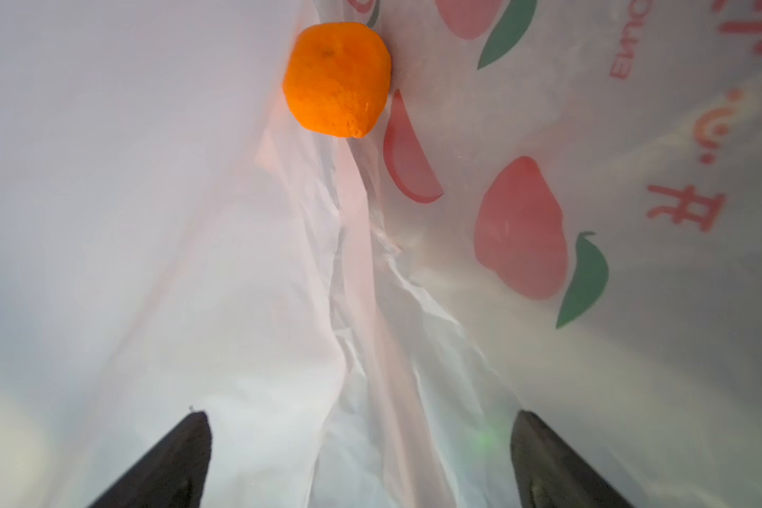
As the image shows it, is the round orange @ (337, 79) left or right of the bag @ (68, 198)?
right
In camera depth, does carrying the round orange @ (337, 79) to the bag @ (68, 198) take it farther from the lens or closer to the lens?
farther
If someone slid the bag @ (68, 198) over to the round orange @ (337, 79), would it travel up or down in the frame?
up
